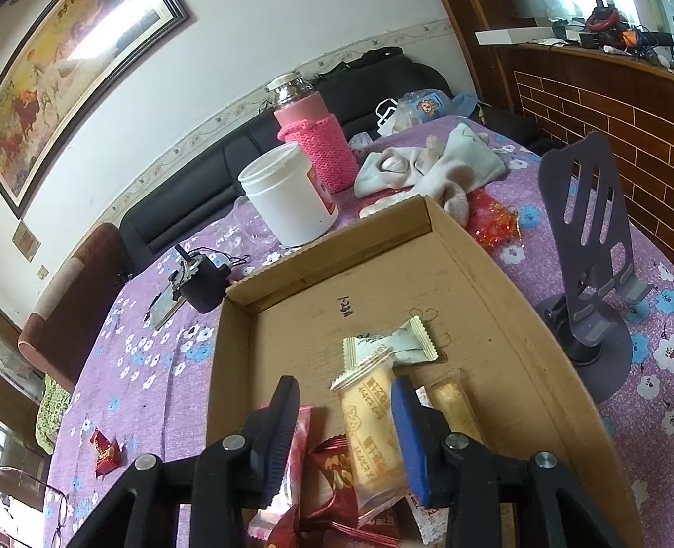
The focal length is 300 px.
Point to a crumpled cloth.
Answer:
(426, 169)

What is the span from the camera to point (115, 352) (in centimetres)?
43.3

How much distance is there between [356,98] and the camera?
1.195 meters

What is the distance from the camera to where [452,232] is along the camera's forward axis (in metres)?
0.214

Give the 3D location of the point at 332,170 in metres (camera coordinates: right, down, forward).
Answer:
(-0.007, -0.142, 0.401)

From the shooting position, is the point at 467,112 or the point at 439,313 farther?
the point at 467,112

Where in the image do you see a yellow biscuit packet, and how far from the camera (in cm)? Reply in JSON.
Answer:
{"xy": [367, 431], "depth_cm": 13.4}

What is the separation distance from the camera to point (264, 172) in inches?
11.93

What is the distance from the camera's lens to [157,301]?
461mm

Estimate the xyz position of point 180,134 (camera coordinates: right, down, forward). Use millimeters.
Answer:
(-849, -778, 1371)

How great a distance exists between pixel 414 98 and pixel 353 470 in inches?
42.85

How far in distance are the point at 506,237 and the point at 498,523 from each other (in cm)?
21.2

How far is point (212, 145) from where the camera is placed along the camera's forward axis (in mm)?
1343

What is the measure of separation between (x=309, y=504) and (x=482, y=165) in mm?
317

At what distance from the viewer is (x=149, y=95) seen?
1196 mm

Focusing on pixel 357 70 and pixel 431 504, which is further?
pixel 357 70

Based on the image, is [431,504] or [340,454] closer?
[431,504]

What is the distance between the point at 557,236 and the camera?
0.094 metres

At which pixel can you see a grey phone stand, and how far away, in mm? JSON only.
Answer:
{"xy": [589, 277], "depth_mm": 101}

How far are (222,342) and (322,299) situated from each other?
93 millimetres
